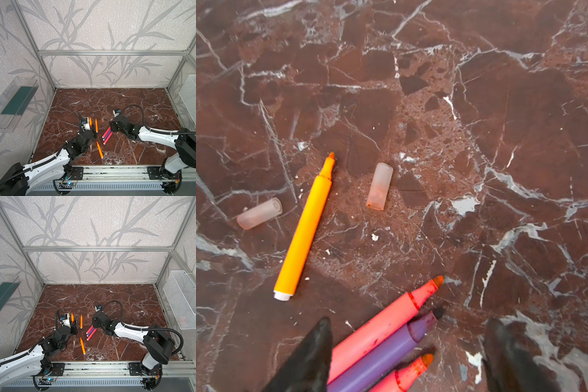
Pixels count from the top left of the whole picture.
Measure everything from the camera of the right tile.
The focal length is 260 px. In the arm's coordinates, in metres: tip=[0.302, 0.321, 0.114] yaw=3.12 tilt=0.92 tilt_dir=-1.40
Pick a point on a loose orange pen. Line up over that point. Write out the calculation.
Loose orange pen: at (307, 236)
Where the gripper would land: (435, 319)
Gap right in the image ≈ -0.105 m
Gap up in the image ≈ 0.059 m
Image right, in the arm's axes = (cos(yaw), sin(yaw)) = (cos(3.12), sin(3.12)) = (-1.000, 0.022)
Image up, in the arm's axes = (-sin(yaw), cos(yaw)) = (-0.022, -1.000)
Move = gap right * image right + gap up * image up = -0.105 * (-1.000, 0.022) + 0.059 * (-0.022, -1.000) = (0.104, -0.061) m
New position = tip + move = (0.302, 0.321) + (0.104, -0.061) = (0.406, 0.260) m
Length of the move = sqrt(0.104^2 + (-0.061)^2) = 0.121 m
Lined up before moving (within 0.02 m)? 0.121 >= 0.02, so no
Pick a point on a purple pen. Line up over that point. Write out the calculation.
Purple pen: at (385, 352)
Where the gripper would land: (435, 319)
Gap right in the image ≈ -0.036 m
Gap up in the image ≈ -0.018 m
Image right, in the arm's axes = (cos(yaw), sin(yaw)) = (cos(3.12), sin(3.12)) = (-1.000, 0.022)
Image up, in the arm's axes = (-sin(yaw), cos(yaw)) = (-0.022, -1.000)
Move = gap right * image right + gap up * image up = -0.036 * (-1.000, 0.022) + (-0.018) * (-0.022, -1.000) = (0.036, 0.017) m
New position = tip + move = (0.302, 0.321) + (0.036, 0.017) = (0.338, 0.338) m
Length of the move = sqrt(0.036^2 + 0.017^2) = 0.040 m
Lined up before moving (within 0.02 m)? 0.040 >= 0.02, so no
